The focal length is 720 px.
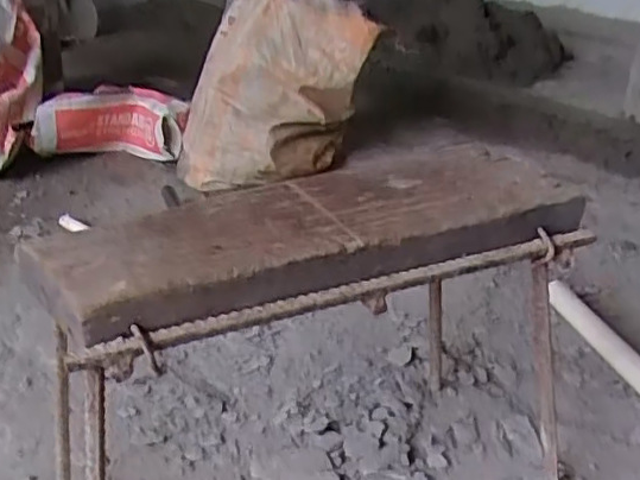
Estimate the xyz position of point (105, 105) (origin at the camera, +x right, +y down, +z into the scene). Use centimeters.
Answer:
(-40.6, -25.5, 134.1)

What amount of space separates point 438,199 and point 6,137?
1027 millimetres

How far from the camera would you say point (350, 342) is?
906 millimetres

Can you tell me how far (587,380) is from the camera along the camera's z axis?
0.873 meters

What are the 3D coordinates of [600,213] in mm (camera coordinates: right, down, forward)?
(509, -49, 1342)

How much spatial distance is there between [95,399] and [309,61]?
950 millimetres

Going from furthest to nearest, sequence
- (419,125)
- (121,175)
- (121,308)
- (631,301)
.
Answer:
(419,125) > (121,175) > (631,301) > (121,308)

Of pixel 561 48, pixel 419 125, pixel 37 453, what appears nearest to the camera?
pixel 37 453

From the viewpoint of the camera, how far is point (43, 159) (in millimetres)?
1353

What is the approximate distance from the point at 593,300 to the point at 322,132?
0.582m

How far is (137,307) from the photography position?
43.3 centimetres

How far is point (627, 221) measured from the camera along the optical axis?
1310 millimetres

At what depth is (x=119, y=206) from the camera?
1308 millimetres

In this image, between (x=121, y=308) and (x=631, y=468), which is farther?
(x=631, y=468)

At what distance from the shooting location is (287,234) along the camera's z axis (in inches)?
19.50

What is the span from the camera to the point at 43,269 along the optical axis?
0.459 metres

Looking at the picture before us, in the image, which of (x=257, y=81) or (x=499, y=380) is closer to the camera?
(x=499, y=380)

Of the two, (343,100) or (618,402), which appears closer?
(618,402)

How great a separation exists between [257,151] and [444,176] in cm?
76.3

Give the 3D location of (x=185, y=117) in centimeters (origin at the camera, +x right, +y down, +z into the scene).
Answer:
(-25.5, -23.4, 136.1)

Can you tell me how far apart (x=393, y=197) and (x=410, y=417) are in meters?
0.325

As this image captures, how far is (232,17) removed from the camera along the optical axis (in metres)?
1.327

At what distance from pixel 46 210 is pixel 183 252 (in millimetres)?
862
